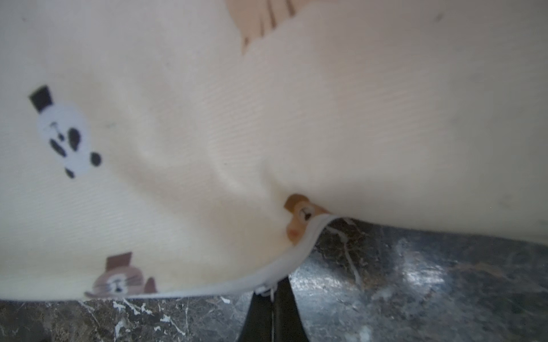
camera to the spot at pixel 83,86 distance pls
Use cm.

9.4 cm

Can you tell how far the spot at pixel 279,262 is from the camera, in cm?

8.5 cm

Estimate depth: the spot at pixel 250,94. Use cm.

7.4 cm

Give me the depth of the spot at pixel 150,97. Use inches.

3.5 in

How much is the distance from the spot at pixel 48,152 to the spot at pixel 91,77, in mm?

49 mm

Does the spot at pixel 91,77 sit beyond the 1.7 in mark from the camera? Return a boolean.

true

